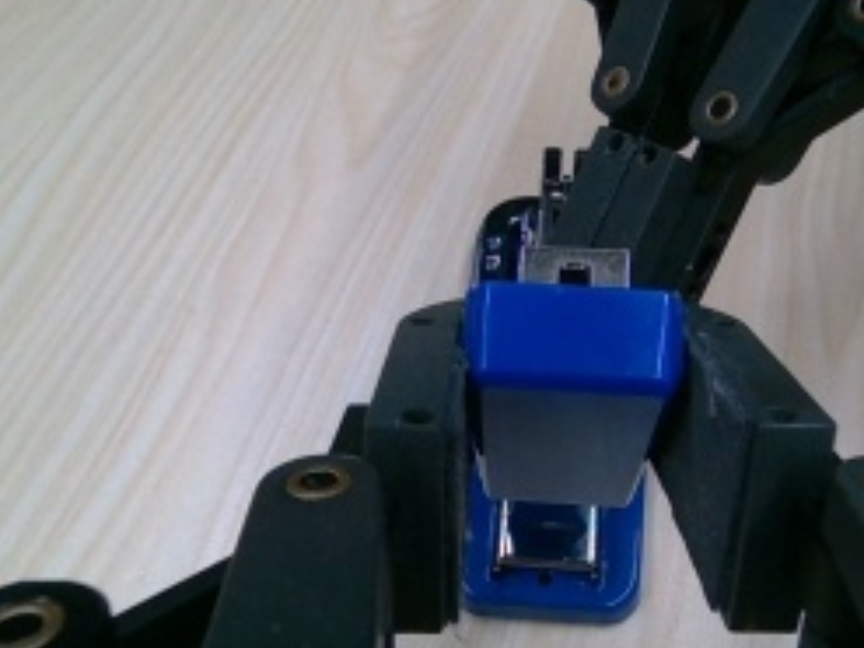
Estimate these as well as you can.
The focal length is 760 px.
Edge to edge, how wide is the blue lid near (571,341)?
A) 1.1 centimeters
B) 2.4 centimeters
A
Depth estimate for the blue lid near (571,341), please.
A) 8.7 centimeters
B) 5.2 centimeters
A
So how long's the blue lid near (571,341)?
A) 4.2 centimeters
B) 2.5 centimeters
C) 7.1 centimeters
B
